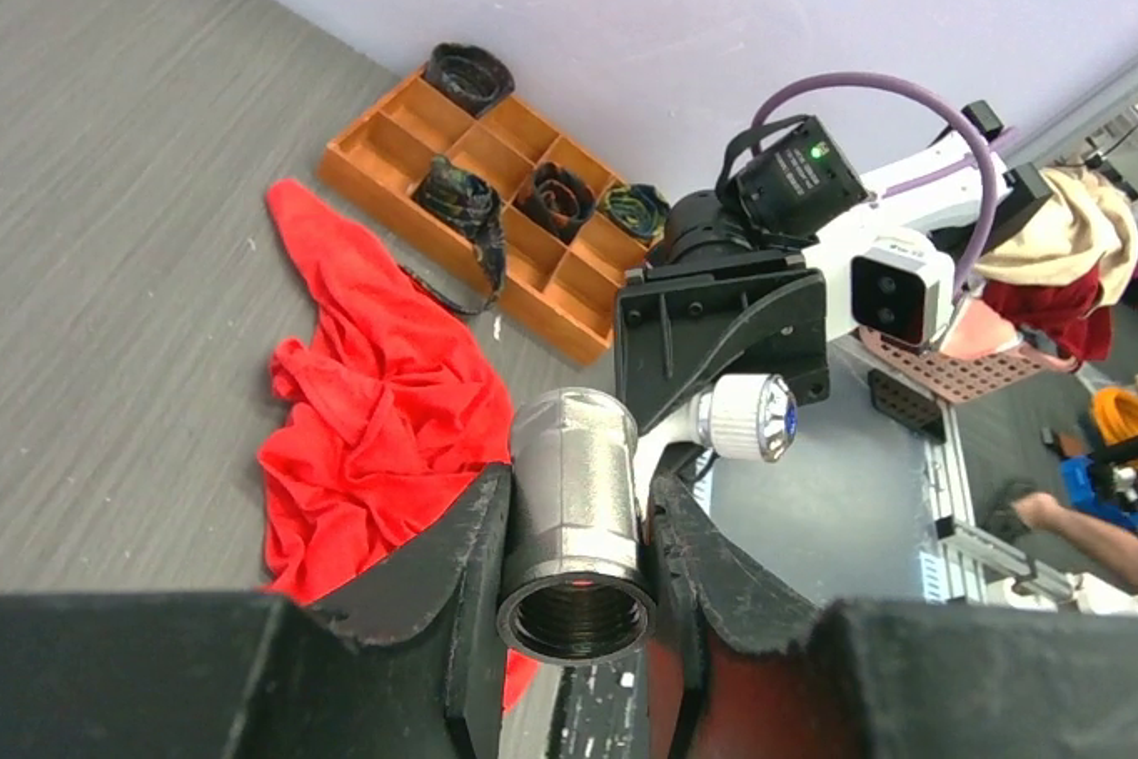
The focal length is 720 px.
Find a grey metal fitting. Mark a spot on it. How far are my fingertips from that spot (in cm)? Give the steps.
Where the fingertips would meet: pixel (565, 449), depth ≈ 14.9 cm
Grey metal fitting: pixel (578, 509), depth ≈ 11.8 cm
Forward = object depth - fingertip depth = 11.8 - 14.9 = -3.1 cm
Right of the fingertips ≈ 0.3 cm
Down from the fingertips ≈ 0.6 cm
Straight-line distance = sqrt(forward^2 + right^2 + down^2) = sqrt((-3.1)^2 + 0.3^2 + 0.6^2) = 3.2 cm
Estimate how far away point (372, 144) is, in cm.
77.3
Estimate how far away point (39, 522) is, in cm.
48.0
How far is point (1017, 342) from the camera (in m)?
0.918
